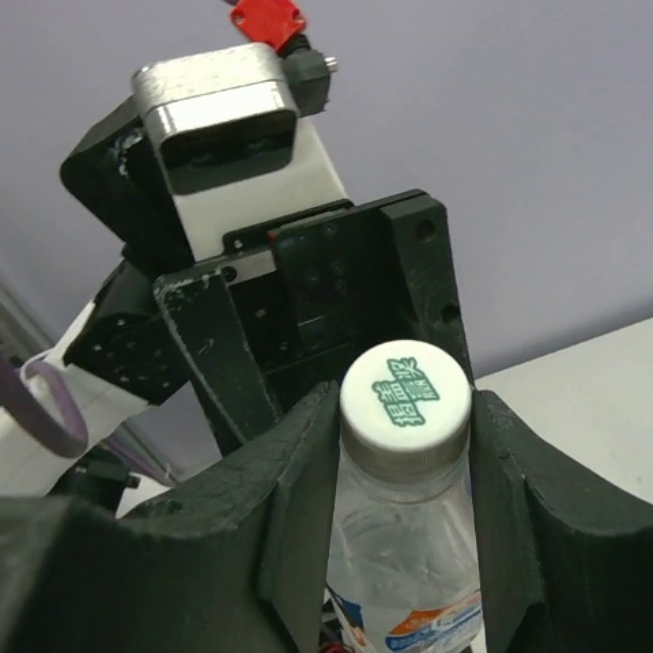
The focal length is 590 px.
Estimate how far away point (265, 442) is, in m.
0.10
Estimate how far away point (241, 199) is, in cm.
20.5
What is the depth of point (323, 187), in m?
0.22
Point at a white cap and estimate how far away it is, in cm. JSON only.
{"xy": [406, 393], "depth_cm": 13.1}
